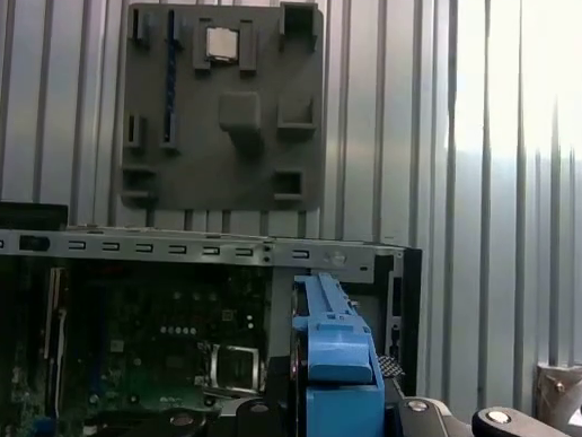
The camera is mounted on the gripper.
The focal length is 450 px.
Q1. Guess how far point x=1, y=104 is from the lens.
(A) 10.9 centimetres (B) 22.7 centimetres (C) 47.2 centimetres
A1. (C) 47.2 centimetres

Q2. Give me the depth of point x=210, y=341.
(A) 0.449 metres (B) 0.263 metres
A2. (A) 0.449 metres

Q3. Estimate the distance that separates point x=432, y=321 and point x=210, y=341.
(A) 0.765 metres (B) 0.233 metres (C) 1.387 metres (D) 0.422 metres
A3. (B) 0.233 metres

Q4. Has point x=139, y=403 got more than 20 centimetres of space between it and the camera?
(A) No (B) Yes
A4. (B) Yes

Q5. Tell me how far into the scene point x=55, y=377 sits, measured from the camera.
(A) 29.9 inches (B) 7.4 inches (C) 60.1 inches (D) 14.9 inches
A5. (D) 14.9 inches

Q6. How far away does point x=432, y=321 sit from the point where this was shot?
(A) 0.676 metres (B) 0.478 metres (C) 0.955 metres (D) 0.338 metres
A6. (B) 0.478 metres

